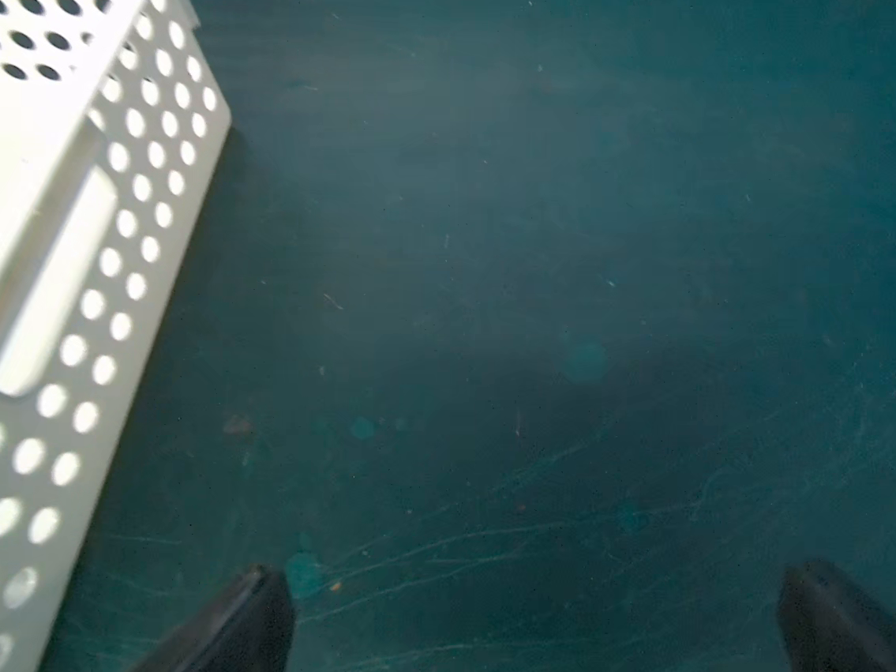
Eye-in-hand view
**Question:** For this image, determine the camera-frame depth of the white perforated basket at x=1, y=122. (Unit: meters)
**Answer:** 0.249

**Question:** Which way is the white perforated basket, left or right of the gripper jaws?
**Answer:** left

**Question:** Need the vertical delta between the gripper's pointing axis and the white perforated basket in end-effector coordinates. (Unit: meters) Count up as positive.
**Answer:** +0.049

